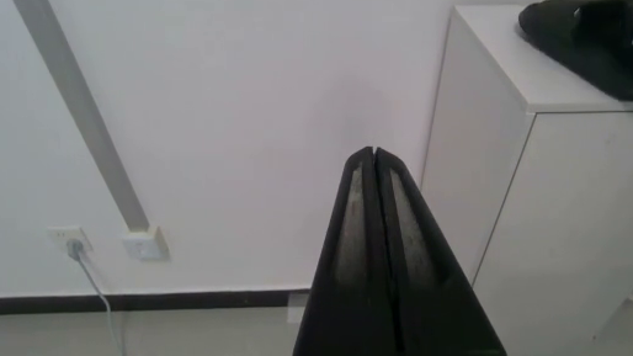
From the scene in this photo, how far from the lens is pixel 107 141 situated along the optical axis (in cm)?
65.0

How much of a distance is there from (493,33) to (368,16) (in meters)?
0.168

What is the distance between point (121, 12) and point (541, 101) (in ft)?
1.649

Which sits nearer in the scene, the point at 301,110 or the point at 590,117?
the point at 590,117

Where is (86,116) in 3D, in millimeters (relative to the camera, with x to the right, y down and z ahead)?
(-336, -90, 611)

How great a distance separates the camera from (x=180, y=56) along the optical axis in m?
0.564

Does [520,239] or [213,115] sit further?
[213,115]

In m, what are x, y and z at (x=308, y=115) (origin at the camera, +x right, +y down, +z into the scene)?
(-0.012, -0.097, 0.627)

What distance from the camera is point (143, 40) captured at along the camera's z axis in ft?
1.806

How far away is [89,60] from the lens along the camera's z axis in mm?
571

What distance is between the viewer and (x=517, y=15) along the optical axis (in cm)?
46.7

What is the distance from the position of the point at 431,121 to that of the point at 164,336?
752 millimetres

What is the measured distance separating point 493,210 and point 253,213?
1.550ft

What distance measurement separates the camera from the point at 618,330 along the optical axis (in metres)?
0.771

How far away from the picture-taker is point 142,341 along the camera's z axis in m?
0.925

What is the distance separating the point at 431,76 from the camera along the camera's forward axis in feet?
1.911

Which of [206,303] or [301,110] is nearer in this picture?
[301,110]

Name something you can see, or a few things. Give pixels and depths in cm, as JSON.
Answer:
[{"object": "cabinet", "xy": [564, 223], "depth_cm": 40.4}]
